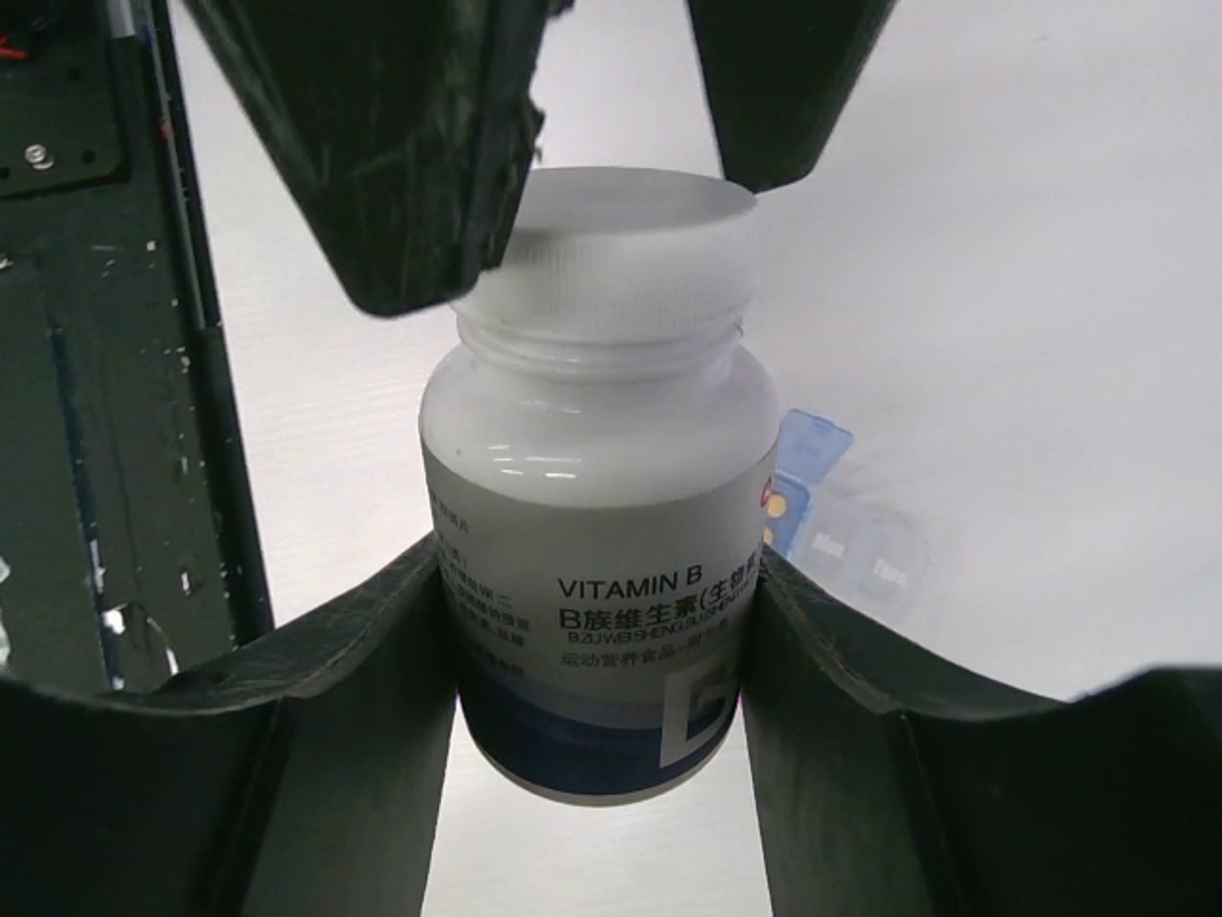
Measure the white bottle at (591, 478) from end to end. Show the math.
Physical span ≈ 9.2 cm
Endpoints: (549, 795), (633, 170)
Span in the image = sqrt((633 - 549)^2 + (795 - 170)^2) = 631 px
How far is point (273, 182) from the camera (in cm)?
35.3
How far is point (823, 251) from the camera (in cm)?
34.5
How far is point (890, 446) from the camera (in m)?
0.341
